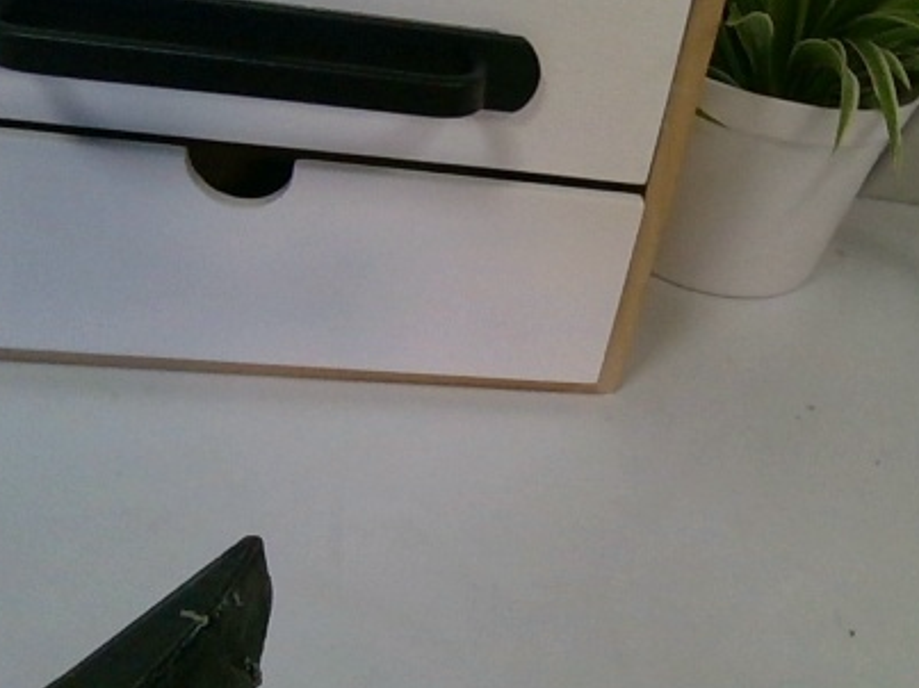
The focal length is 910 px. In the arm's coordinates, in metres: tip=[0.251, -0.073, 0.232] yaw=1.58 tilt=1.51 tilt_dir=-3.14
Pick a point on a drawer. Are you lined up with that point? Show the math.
Drawer: at (603, 37)
Going straight down, the gripper lands: below the picture
Error right in the picture: about 0.013 m
Error up in the picture: about 0.272 m
Picture right, in the arm's axes = (cos(yaw), sin(yaw)) = (cos(1.58), sin(1.58)) = (-0.009, 1.000)
Picture up, in the arm's axes = (-sin(yaw), cos(yaw)) = (-1.000, -0.009)
Move = error right * picture right + error up * picture up = 0.013 * (-0.009, 1.000) + 0.272 * (-1.000, -0.009) = (-0.272, 0.011) m
Target = tip + move = (0.251, -0.073) + (-0.272, 0.011) = (-0.021, -0.062) m
Distance to move = sqrt((-0.272)^2 + 0.011^2) = 0.272 m
Lined up (within 0.02 m)? 0.272 >= 0.02, so no
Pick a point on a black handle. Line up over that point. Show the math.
Black handle: at (76, 28)
Going straight down, the gripper lands: below the picture
Error right in the picture: about -0.162 m
Error up in the picture: about 0.233 m
Picture right, in the arm's axes = (cos(yaw), sin(yaw)) = (cos(1.58), sin(1.58)) = (-0.009, 1.000)
Picture up, in the arm's axes = (-sin(yaw), cos(yaw)) = (-1.000, -0.009)
Move = error right * picture right + error up * picture up = -0.162 * (-0.009, 1.000) + 0.233 * (-1.000, -0.009) = (-0.232, -0.164) m
Target = tip + move = (0.251, -0.073) + (-0.232, -0.164) = (0.019, -0.237) m
Distance to move = sqrt((-0.232)^2 + (-0.164)^2) = 0.284 m
Lined up already (within 0.02 m)? 0.284 >= 0.02, so no
